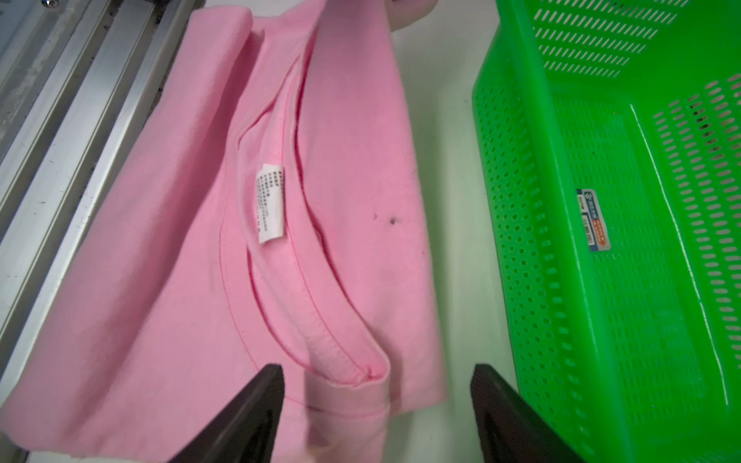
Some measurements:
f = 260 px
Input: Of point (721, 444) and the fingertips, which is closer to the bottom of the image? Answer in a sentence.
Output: Point (721, 444) is closer to the bottom edge than the fingertips.
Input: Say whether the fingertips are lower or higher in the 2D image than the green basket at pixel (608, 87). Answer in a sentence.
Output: In the 2D image, the fingertips appear lower than the green basket at pixel (608, 87).
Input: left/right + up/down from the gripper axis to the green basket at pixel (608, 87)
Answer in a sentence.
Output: Shift 9.6 inches to the right and 3.6 inches up.
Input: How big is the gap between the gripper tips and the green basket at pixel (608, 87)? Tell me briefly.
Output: approx 14.0 inches
